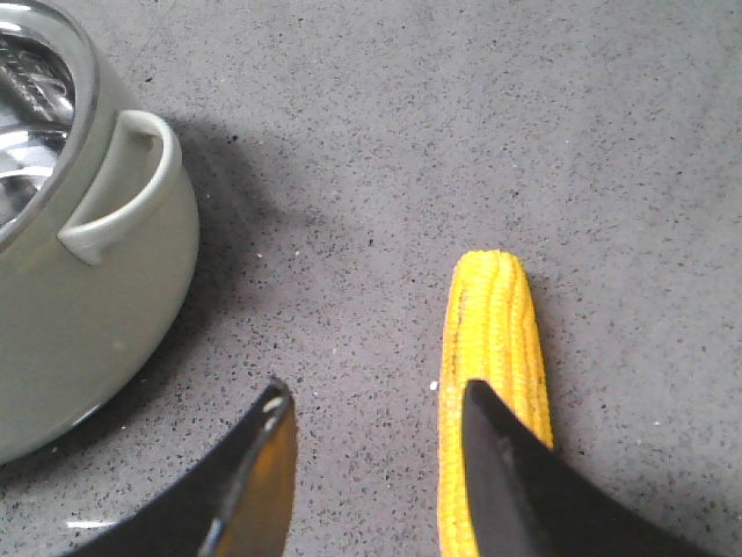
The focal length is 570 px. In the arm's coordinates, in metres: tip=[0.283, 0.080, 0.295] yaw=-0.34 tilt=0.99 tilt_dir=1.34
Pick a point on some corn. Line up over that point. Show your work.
Corn: at (490, 333)
Spot straight below the gripper: (437, 544)
Offset right in the picture ~ 0.033 m
Offset up in the picture ~ 0.086 m
Picture right, in the arm's axes = (cos(yaw), sin(yaw)) = (cos(-0.34), sin(-0.34)) = (0.943, -0.333)
Picture up, in the arm's axes = (-sin(yaw), cos(yaw)) = (0.333, 0.943)
Move = offset right * picture right + offset up * picture up = 0.033 * (0.943, -0.333) + 0.086 * (0.333, 0.943) = (0.060, 0.070) m
Goal = tip + move = (0.283, 0.080) + (0.060, 0.070) = (0.343, 0.150) m
Distance to move = sqrt(0.060**2 + 0.070**2) = 0.092 m
Already lined up (within 0.02 m)? 0.092 >= 0.02, so no
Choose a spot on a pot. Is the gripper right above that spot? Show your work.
Pot: at (99, 219)
Spot straight below the gripper: (437, 544)
Offset right in the picture ~ -0.123 m
Offset up in the picture ~ 0.114 m
Picture right, in the arm's axes = (cos(yaw), sin(yaw)) = (cos(-0.34), sin(-0.34)) = (0.943, -0.333)
Picture up, in the arm's axes = (-sin(yaw), cos(yaw)) = (0.333, 0.943)
Move = offset right * picture right + offset up * picture up = -0.123 * (0.943, -0.333) + 0.114 * (0.333, 0.943) = (-0.078, 0.148) m
Goal = tip + move = (0.283, 0.080) + (-0.078, 0.148) = (0.205, 0.228) m
Distance to move = sqrt((-0.078)**2 + 0.148**2) = 0.167 m
Lined up (within 0.02 m)? 0.167 >= 0.02, so no
